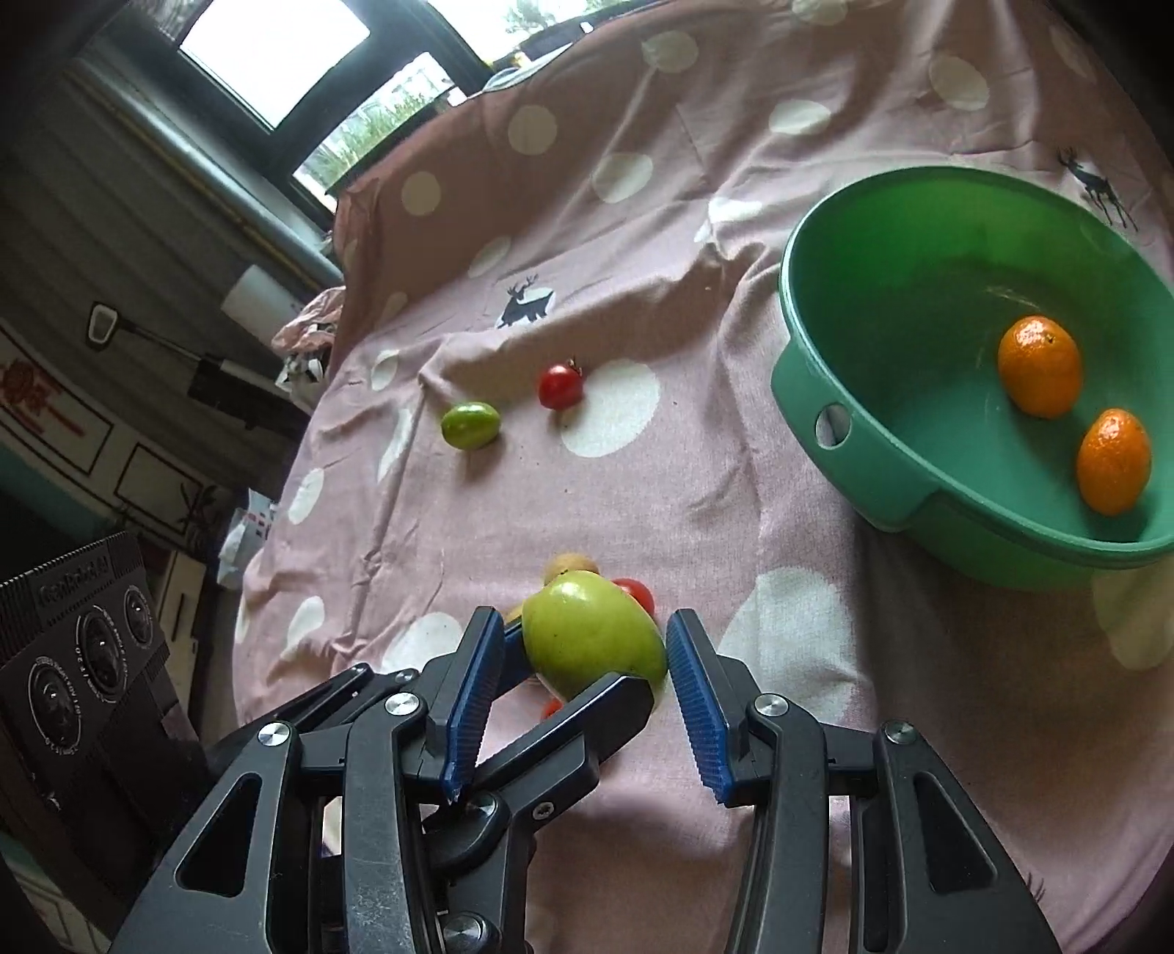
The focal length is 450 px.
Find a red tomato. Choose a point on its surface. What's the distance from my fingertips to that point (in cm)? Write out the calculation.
Where the fingertips would meet: pixel (589, 628), depth ~ 12.9 cm
Red tomato: pixel (560, 385), depth ~ 27.9 cm
Ahead = object depth - fingertip depth = 27.9 - 12.9 = 15.0 cm
Right of the fingertips ~ -1.7 cm
Down from the fingertips ~ -11.1 cm
Total distance = sqrt(ahead**2 + right**2 + down**2) = sqrt(15.0**2 + (-1.7)**2 + (-11.1)**2) = 18.7 cm
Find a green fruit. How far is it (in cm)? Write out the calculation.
Position in the image: (585, 630)
Edges: (524, 640), (654, 624)
Size in pixels = sqrt((654 - 524)**2 + (640 - 624)**2) = 131 px
Actual size ~ 3.6 cm
Depth = focal length * actual size / size in pixels = 450 * 3.6 / 131 = 12.4 cm
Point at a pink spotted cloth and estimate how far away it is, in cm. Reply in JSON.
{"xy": [633, 187], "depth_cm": 36.9}
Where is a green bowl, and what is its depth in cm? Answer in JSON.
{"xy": [907, 276], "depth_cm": 17.1}
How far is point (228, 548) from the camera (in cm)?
82.9
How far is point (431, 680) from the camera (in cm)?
8.9
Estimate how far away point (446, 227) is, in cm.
51.8
